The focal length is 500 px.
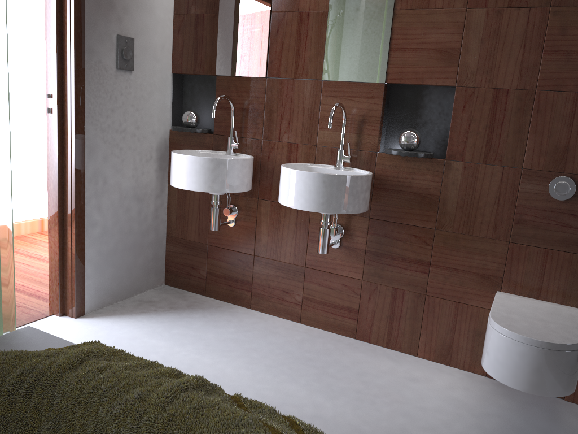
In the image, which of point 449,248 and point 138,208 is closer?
point 449,248

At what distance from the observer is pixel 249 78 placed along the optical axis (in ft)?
8.63

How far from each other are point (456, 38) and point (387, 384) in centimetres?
151

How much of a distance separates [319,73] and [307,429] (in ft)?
5.98

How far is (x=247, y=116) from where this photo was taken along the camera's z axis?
267 cm

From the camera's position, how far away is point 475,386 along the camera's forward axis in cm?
219

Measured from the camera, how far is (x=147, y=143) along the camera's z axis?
2.78 meters

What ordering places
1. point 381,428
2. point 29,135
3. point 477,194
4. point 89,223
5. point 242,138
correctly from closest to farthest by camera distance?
point 381,428 → point 477,194 → point 89,223 → point 242,138 → point 29,135

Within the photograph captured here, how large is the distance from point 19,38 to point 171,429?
366 centimetres

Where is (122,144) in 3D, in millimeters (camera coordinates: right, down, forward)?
(-873, -377, 2620)

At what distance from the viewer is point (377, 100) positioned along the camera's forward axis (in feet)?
7.66

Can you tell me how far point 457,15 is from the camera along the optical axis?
2.13 meters

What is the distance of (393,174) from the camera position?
7.70 feet

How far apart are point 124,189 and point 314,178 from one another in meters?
1.16

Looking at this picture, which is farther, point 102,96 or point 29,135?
point 29,135

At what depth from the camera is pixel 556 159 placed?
2.02 metres

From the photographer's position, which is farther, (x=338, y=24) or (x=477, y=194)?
(x=338, y=24)

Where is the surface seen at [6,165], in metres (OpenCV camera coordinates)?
(-0.73, -0.13, 1.30)

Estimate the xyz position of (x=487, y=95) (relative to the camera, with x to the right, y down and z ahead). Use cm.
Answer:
(84, -51, 211)

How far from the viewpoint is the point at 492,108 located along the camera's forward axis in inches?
83.1

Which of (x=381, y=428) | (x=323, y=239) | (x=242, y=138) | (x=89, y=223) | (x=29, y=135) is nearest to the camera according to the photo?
(x=381, y=428)

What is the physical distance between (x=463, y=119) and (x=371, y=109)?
42cm

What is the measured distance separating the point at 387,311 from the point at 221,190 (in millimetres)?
1003
